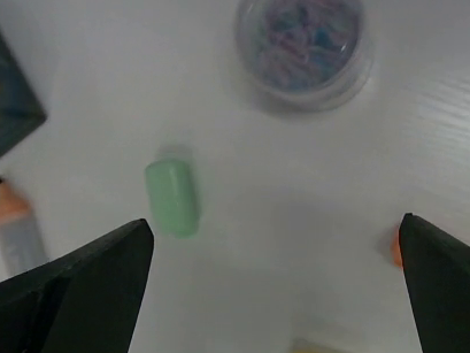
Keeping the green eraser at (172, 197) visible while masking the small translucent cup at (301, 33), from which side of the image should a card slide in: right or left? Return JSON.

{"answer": "right"}

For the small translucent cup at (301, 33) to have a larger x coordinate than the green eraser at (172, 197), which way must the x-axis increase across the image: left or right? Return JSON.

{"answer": "right"}

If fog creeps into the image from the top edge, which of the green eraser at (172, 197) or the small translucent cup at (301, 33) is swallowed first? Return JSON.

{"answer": "the small translucent cup"}

